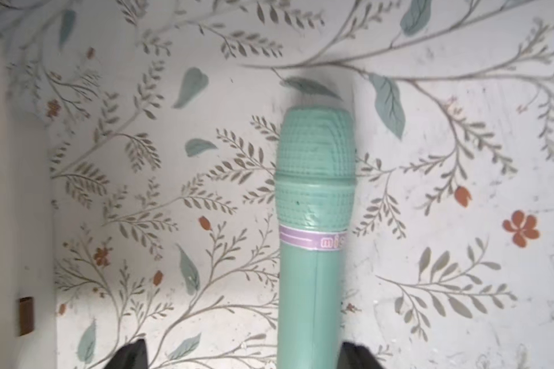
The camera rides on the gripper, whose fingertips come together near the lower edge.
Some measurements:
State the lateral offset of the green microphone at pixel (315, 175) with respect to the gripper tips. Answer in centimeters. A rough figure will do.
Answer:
right: 3 centimeters
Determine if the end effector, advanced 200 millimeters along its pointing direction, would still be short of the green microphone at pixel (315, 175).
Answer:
no
